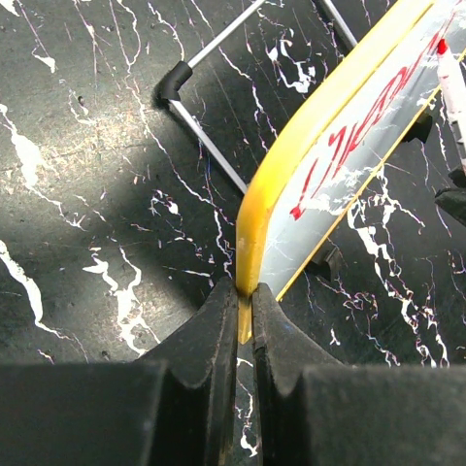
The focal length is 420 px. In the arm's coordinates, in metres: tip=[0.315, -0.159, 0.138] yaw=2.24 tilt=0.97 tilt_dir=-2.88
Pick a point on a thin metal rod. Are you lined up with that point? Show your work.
Thin metal rod: at (187, 118)
Going straight down, the gripper lands at: (146, 263)
Offset right in the image: about 0.025 m
Offset up in the image: about 0.090 m
Image right, in the arm's axes = (cos(yaw), sin(yaw)) = (cos(2.24), sin(2.24)) = (-0.620, 0.784)
Image up, in the arm's axes = (-sin(yaw), cos(yaw)) = (-0.784, -0.620)
Move = offset right * image right + offset up * image up = 0.025 * (-0.620, 0.784) + 0.090 * (-0.784, -0.620) = (-0.086, -0.036) m
New position = tip + move = (0.315, -0.159) + (-0.086, -0.036) = (0.229, -0.195) m
Distance to move = sqrt((-0.086)^2 + (-0.036)^2) = 0.093 m
Lined up (within 0.02 m)? 0.093 >= 0.02, so no
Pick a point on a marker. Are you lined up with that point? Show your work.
Marker: at (462, 120)
Going straight down, the gripper lands at: (146, 263)
Offset right in the image: about 0.090 m
Offset up in the image: about 0.065 m
Image right, in the arm's axes = (cos(yaw), sin(yaw)) = (cos(2.24), sin(2.24)) = (-0.620, 0.784)
Image up, in the arm's axes = (-sin(yaw), cos(yaw)) = (-0.784, -0.620)
Move = offset right * image right + offset up * image up = 0.090 * (-0.620, 0.784) + 0.065 * (-0.784, -0.620) = (-0.107, 0.030) m
New position = tip + move = (0.315, -0.159) + (-0.107, 0.030) = (0.208, -0.129) m
Distance to move = sqrt((-0.107)^2 + 0.030^2) = 0.111 m
Lined up (within 0.02 m)? 0.111 >= 0.02, so no
